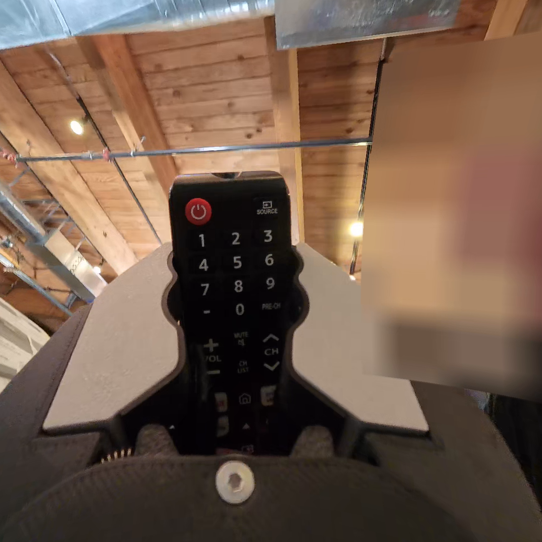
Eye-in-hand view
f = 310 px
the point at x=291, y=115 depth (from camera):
2.16 m
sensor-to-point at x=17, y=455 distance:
0.05 m
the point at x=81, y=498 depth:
0.04 m
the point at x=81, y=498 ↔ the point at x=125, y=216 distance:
4.24 m
